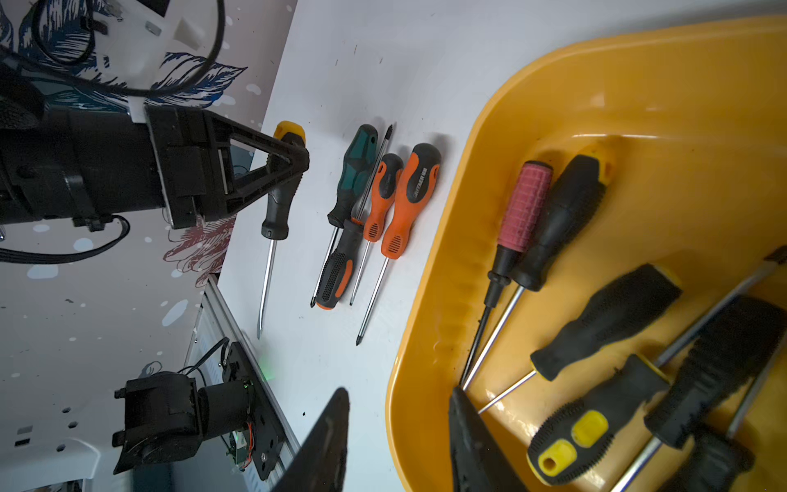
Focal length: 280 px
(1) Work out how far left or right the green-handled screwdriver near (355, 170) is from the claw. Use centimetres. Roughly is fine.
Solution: 4cm to the left
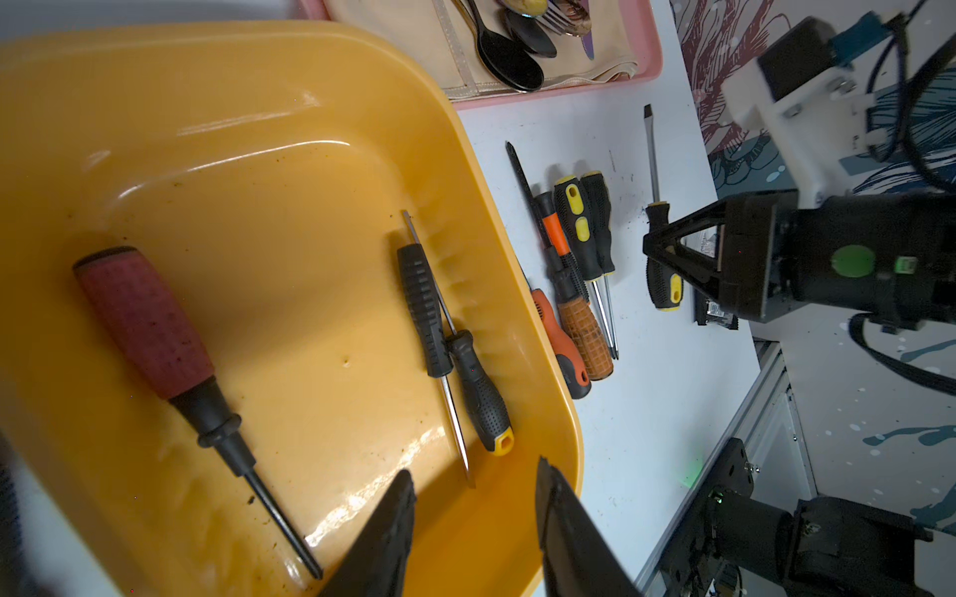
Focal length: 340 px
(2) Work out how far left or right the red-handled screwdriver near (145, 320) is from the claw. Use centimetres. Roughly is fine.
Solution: 12cm to the left
